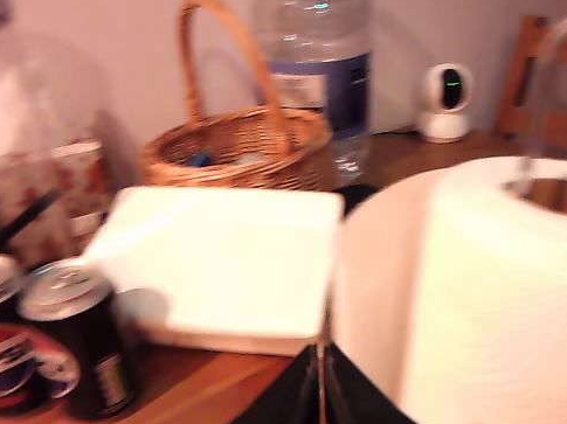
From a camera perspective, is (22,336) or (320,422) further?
(22,336)

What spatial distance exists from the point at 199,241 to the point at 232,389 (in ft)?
0.428

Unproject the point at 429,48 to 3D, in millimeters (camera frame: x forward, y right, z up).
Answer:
(896, 244, 272)

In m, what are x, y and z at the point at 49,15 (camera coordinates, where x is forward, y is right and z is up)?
(0.606, -0.255, 0.214)

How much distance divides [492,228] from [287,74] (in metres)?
0.520

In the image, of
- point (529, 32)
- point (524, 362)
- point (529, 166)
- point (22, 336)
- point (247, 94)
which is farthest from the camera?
point (529, 32)

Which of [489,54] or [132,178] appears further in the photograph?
[489,54]

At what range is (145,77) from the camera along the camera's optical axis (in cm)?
67.7

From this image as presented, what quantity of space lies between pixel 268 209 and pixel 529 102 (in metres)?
0.670

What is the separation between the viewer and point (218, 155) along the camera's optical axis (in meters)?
0.676

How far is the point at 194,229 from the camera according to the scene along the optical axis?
47.7cm

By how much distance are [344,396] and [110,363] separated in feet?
1.042

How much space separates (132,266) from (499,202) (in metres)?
0.346

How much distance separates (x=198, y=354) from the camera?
1.501 feet

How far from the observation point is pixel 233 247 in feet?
1.494

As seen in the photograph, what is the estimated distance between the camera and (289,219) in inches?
18.38

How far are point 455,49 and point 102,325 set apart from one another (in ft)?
2.548

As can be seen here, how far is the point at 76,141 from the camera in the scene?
59.3cm

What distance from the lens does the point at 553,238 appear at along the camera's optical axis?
0.528ft

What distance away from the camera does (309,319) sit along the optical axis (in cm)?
39.2

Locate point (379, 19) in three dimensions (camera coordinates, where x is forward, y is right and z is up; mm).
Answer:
(833, 148, 296)

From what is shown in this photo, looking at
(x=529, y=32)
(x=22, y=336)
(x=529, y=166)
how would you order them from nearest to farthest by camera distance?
(x=529, y=166) → (x=22, y=336) → (x=529, y=32)

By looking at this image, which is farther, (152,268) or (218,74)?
(218,74)
